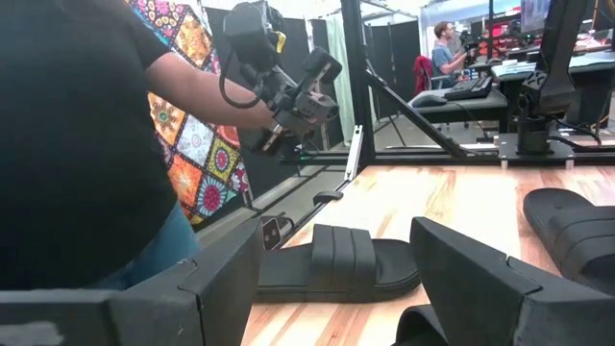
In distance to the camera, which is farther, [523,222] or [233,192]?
[233,192]

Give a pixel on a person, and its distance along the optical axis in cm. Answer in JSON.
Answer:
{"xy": [78, 144], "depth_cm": 42.0}

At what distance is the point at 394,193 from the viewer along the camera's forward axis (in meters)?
0.624

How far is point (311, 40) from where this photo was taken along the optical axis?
137.46 inches

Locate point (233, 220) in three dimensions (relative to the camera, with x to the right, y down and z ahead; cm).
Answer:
(-65.7, 39.9, 269.9)

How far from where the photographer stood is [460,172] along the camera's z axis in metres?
0.669

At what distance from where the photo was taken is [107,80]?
43.7 cm

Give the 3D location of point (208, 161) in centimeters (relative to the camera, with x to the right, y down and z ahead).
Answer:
(-83.7, -10.3, 258.3)

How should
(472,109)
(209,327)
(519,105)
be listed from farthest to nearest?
(472,109) → (519,105) → (209,327)

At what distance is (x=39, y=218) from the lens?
400 millimetres

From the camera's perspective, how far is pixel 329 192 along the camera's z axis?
0.667m

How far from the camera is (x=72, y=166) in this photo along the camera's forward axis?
41.6 centimetres

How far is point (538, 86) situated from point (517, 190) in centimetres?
20.6

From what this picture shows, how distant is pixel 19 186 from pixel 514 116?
2.764 ft

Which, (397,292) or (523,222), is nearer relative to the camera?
(397,292)

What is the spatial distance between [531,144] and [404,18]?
11.723 ft

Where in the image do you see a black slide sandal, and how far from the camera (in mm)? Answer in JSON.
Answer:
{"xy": [335, 264], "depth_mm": 363}

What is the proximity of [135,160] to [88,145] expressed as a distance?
68 mm

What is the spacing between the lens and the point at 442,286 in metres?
0.086
